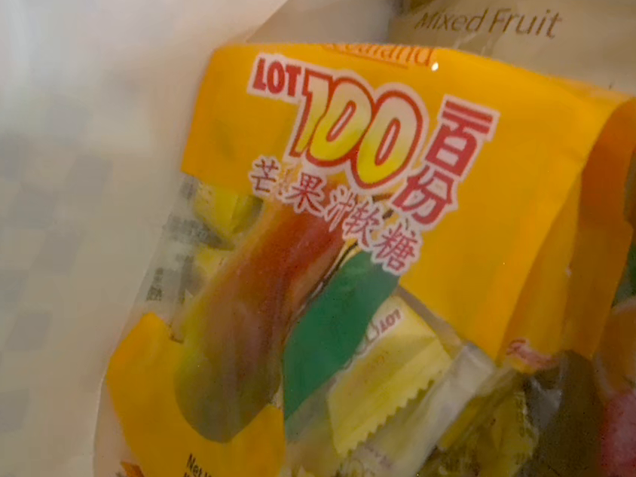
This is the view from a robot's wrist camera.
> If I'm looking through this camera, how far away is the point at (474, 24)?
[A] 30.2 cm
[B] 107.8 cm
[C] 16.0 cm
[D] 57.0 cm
[C]
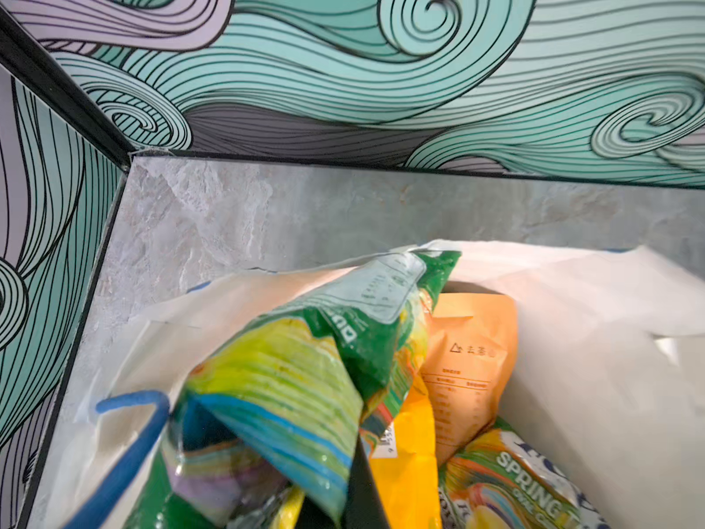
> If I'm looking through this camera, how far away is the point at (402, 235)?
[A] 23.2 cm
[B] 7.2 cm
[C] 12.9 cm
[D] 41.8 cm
[D]
